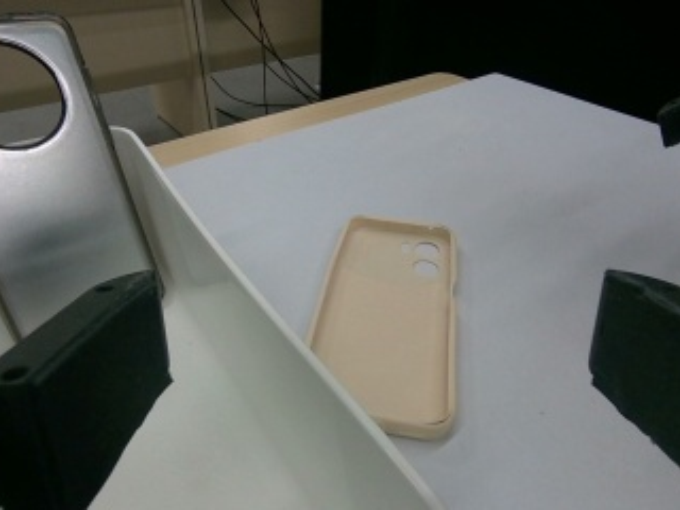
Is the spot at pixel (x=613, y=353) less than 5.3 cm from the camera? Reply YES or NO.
NO
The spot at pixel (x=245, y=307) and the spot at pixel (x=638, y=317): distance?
12.9 cm
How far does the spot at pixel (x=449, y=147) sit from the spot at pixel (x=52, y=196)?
36.2 cm
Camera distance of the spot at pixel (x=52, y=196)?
24.4 cm
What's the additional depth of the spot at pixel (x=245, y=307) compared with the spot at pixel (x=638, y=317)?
9.3 cm
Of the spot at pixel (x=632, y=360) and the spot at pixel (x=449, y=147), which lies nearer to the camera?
the spot at pixel (x=632, y=360)
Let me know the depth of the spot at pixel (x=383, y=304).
29.6 cm
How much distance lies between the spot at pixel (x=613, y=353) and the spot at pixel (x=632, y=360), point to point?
0.5 cm
